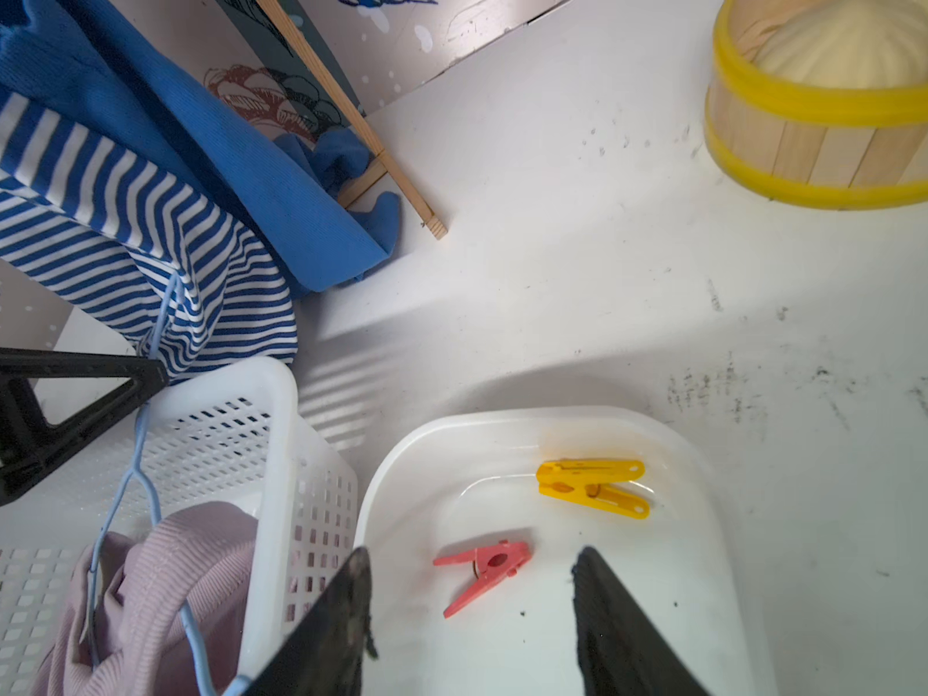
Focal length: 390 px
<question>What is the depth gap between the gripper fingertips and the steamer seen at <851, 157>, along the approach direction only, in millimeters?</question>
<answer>154 mm.</answer>
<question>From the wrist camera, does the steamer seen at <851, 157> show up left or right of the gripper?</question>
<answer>Right.</answer>
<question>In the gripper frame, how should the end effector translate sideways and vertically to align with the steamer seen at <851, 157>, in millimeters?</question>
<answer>191 mm right; 79 mm up.</answer>
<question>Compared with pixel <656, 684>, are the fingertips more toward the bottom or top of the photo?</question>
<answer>Top.</answer>
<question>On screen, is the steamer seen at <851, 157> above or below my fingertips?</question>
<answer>Above.</answer>
